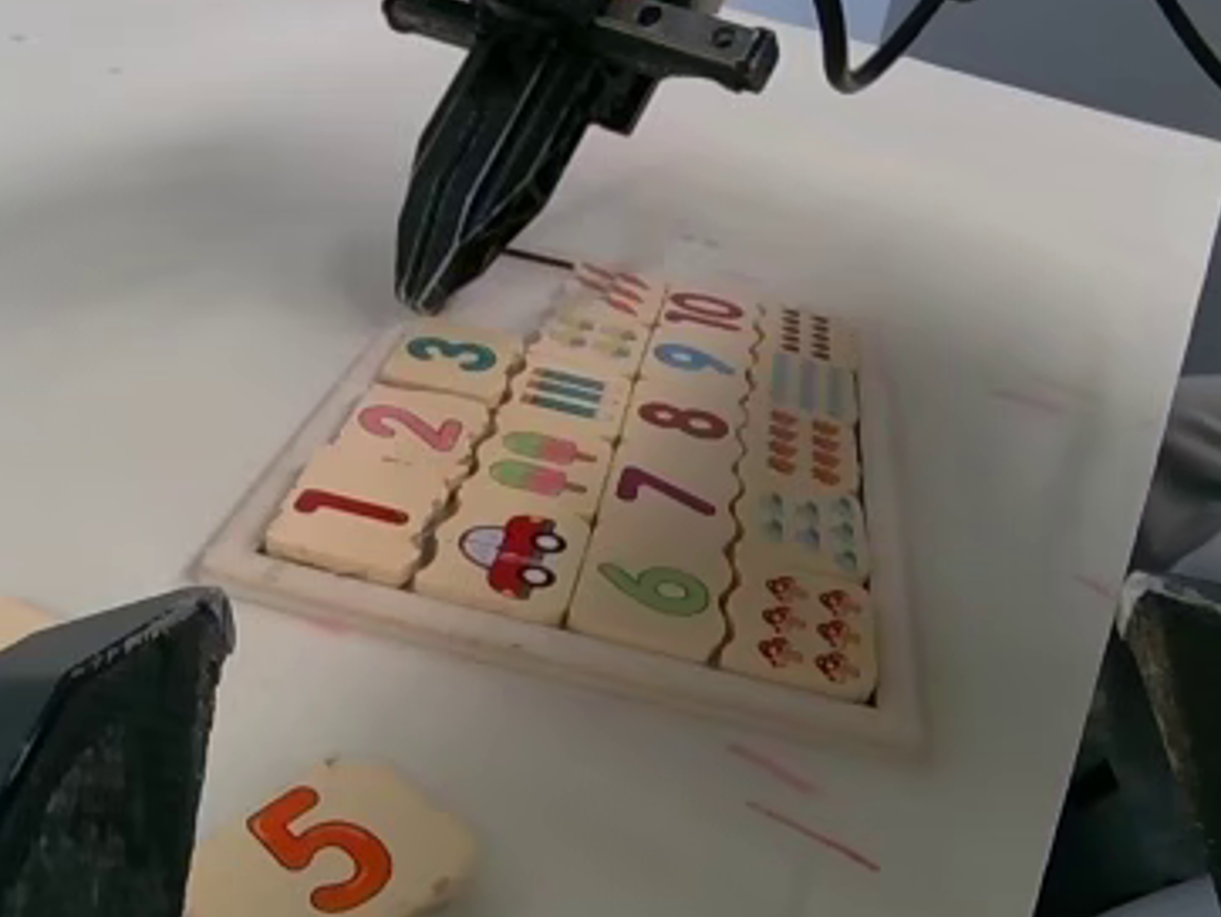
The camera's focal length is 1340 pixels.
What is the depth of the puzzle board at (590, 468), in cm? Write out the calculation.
Real span: about 12.6 cm
Edges: (323, 399), (901, 549)
Apparent span = sqrt((901 - 323)^2 + (549 - 399)^2) = 597 px
Distance from the camera = focal length * real span / apparent span = 1340 * 12.6 / 597 = 28.3 cm
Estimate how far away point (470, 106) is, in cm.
33.3
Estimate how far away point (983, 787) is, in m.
0.222
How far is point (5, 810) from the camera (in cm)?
6.5
